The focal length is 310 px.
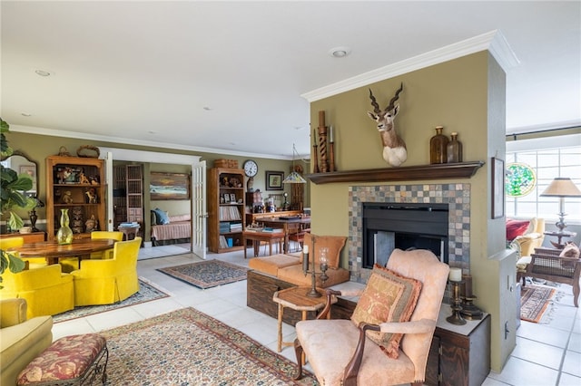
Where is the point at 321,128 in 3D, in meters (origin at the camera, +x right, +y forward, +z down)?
(0.35, 3.47, -0.73)

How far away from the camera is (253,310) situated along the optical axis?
3.61m

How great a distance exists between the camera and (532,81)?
10.6 ft

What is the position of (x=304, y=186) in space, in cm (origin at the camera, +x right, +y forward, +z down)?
(42, 929, -20)

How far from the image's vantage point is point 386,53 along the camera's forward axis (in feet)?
8.66

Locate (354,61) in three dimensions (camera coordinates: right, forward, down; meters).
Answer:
(0.57, 2.78, -1.18)

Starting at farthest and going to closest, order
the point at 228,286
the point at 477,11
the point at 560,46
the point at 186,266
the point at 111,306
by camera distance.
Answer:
the point at 186,266, the point at 228,286, the point at 111,306, the point at 560,46, the point at 477,11

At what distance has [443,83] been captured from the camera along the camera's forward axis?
265 cm

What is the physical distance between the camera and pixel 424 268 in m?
2.02

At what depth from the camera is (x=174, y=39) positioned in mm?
2332

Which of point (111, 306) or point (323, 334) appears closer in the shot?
point (323, 334)

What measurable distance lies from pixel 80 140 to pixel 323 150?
16.1 ft

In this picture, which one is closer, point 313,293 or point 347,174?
point 313,293

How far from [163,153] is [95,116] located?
7.40 feet

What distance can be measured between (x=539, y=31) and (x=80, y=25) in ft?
10.6

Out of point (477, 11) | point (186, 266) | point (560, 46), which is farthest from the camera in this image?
point (186, 266)

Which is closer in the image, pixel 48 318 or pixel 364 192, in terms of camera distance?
pixel 48 318

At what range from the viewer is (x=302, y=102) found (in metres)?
4.02

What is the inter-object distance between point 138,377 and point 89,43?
256cm

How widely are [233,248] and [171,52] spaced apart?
216 inches

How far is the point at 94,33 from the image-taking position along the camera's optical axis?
2227 millimetres

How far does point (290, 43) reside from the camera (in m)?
2.43

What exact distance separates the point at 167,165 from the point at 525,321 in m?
8.73
